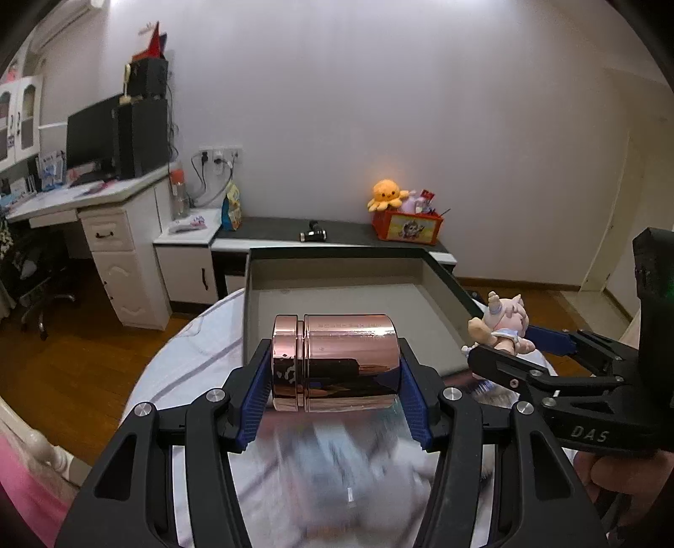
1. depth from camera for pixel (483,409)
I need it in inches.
About 2.6 inches.
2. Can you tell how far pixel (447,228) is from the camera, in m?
About 1.515 meters.
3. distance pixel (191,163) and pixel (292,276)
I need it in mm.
About 1188 millimeters.
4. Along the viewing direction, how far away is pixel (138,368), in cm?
About 89.6 centimeters.
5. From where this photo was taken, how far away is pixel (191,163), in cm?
About 114.7 centimeters.
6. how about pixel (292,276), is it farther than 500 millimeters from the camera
No.
